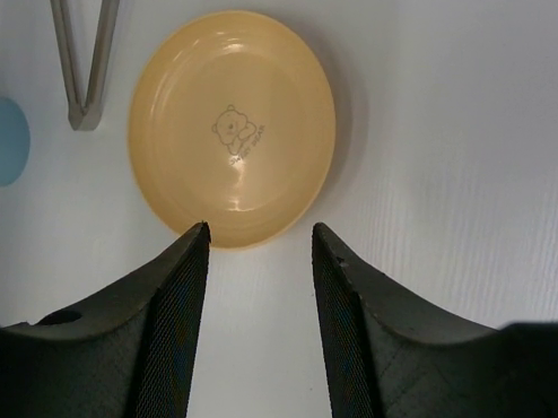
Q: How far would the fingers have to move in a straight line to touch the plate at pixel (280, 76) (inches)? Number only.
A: 9.3
